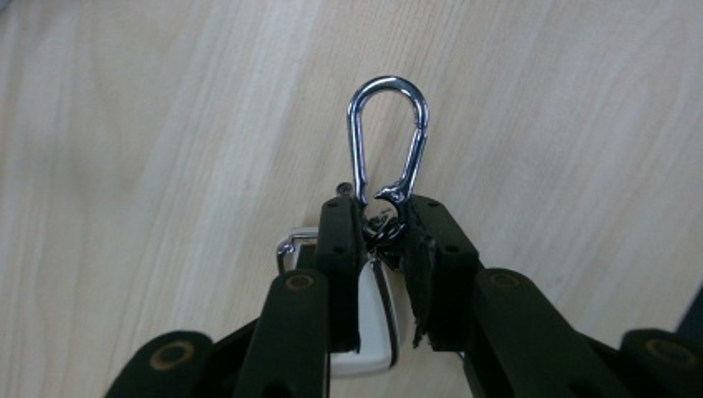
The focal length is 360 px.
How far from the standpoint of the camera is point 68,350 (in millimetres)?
161

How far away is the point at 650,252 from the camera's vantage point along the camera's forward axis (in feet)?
0.496

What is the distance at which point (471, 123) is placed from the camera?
0.464 ft

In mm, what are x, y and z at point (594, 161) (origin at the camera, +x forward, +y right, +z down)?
(144, 98, -15)

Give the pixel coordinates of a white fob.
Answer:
[377,320]

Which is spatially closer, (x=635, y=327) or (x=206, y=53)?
(x=206, y=53)

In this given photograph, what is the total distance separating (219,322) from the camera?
15.8cm

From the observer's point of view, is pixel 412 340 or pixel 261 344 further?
pixel 412 340

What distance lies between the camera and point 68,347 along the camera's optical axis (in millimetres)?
161

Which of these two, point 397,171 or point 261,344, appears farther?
point 397,171

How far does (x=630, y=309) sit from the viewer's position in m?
0.156

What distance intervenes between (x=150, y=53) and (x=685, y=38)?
20.4 centimetres

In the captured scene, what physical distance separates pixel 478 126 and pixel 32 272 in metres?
0.198

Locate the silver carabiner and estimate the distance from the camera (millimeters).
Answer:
(390,136), 143 millimeters

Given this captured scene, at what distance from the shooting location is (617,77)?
0.138m

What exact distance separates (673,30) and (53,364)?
0.293 meters

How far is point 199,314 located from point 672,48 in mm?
218

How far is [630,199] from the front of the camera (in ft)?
0.482

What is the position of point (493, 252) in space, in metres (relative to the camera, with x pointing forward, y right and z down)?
(0.151, 0.060, 0.023)
